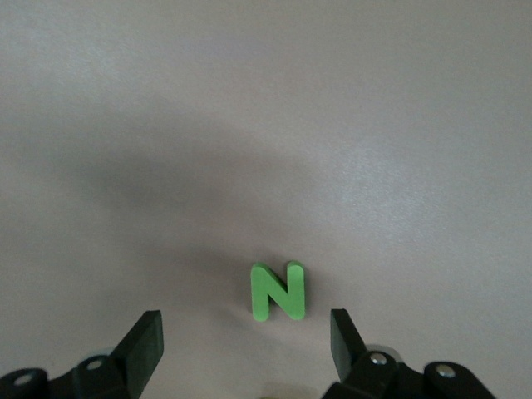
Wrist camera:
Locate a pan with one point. No pan in this image.
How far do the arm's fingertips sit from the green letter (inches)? Approximately 0.9in.
